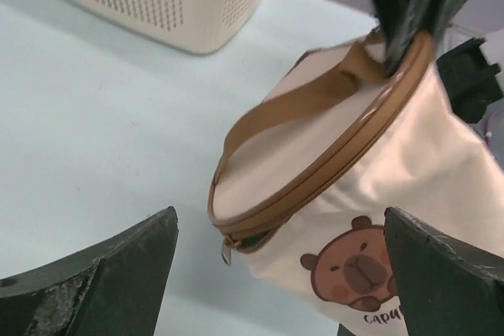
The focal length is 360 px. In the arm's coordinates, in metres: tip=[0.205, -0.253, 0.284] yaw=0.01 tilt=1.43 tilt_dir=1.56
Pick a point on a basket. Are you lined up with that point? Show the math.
Basket: at (188, 1)
Going straight down, the gripper lands at: (260, 260)
Gap right in the image ≈ -0.096 m
Gap up in the image ≈ 0.370 m
Image right, in the arm's axes = (cos(yaw), sin(yaw)) = (cos(0.01), sin(0.01)) = (1.000, 0.010)
Image up, in the arm's axes = (-sin(yaw), cos(yaw)) = (-0.010, 1.000)
Move = gap right · image right + gap up · image up = -0.096 · (1.000, 0.010) + 0.370 · (-0.010, 1.000) = (-0.100, 0.369) m
Target = tip + move = (0.205, -0.253) + (-0.100, 0.369) = (0.105, 0.116) m
Length of the move = √((-0.100)² + 0.369²) = 0.382 m
Lined up (within 0.02 m)? 0.382 ≥ 0.02, so no
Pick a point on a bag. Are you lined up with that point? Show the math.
Bag: at (348, 142)
Going straight down, the gripper lands at: (260, 260)
Gap right in the image ≈ 0.028 m
Gap up in the image ≈ 0.030 m
Image right, in the arm's axes = (cos(yaw), sin(yaw)) = (cos(0.01), sin(0.01)) = (1.000, 0.010)
Image up, in the arm's axes = (-sin(yaw), cos(yaw)) = (-0.010, 1.000)
Move = gap right · image right + gap up · image up = 0.028 · (1.000, 0.010) + 0.030 · (-0.010, 1.000) = (0.028, 0.030) m
Target = tip + move = (0.205, -0.253) + (0.028, 0.030) = (0.233, -0.223) m
Length of the move = √(0.028² + 0.030²) = 0.041 m
Lined up (within 0.02 m)? 0.041 ≥ 0.02, so no
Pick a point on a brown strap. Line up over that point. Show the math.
Brown strap: at (318, 96)
Going straight down, the gripper lands at: (260, 260)
Gap right in the image ≈ 0.029 m
Gap up in the image ≈ 0.095 m
Image right, in the arm's axes = (cos(yaw), sin(yaw)) = (cos(0.01), sin(0.01)) = (1.000, 0.010)
Image up, in the arm's axes = (-sin(yaw), cos(yaw)) = (-0.010, 1.000)
Move = gap right · image right + gap up · image up = 0.029 · (1.000, 0.010) + 0.095 · (-0.010, 1.000) = (0.028, 0.095) m
Target = tip + move = (0.205, -0.253) + (0.028, 0.095) = (0.233, -0.158) m
Length of the move = √(0.028² + 0.095²) = 0.099 m
Already lined up (within 0.02 m)? 0.099 ≥ 0.02, so no
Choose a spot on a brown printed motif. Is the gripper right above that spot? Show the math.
Brown printed motif: at (351, 276)
Going straight down, the gripper lands at: (260, 260)
Gap right in the image ≈ 0.055 m
Gap up in the image ≈ -0.006 m
Image right, in the arm's axes = (cos(yaw), sin(yaw)) = (cos(0.01), sin(0.01)) = (1.000, 0.010)
Image up, in the arm's axes = (-sin(yaw), cos(yaw)) = (-0.010, 1.000)
Move = gap right · image right + gap up · image up = 0.055 · (1.000, 0.010) + (-0.006) · (-0.010, 1.000) = (0.055, -0.005) m
Target = tip + move = (0.205, -0.253) + (0.055, -0.005) = (0.260, -0.258) m
Length of the move = √(0.055² + (-0.005)²) = 0.055 m
Lined up (within 0.02 m)? 0.055 ≥ 0.02, so no
